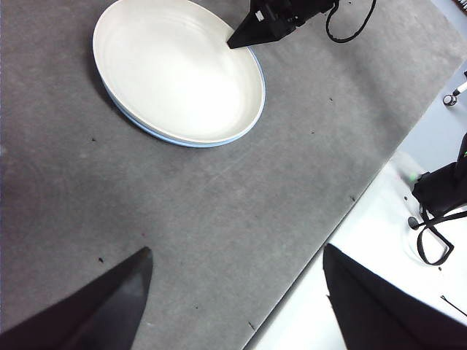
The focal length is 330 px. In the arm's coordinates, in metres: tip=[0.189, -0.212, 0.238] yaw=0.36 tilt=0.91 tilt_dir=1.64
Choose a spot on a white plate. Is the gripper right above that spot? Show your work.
White plate: pixel (192, 90)
Going straight down, the gripper lands at: (158, 316)
Error right in the picture ≈ 0.010 m
Error up in the picture ≈ 0.258 m
Picture right, in the arm's axes = (cos(yaw), sin(yaw)) = (cos(0.36), sin(0.36)) = (0.936, 0.352)
Picture up, in the arm's axes = (-sin(yaw), cos(yaw)) = (-0.352, 0.936)
Move = error right × picture right + error up × picture up = 0.010 × (0.936, 0.352) + 0.258 × (-0.352, 0.936) = (-0.081, 0.245) m
Target = tip + move = (0.189, -0.212) + (-0.081, 0.245) = (0.108, 0.033) m
Distance to move = √((-0.081)² + 0.245²) = 0.258 m
Lined up (within 0.02 m)? 0.258 ≥ 0.02, so no
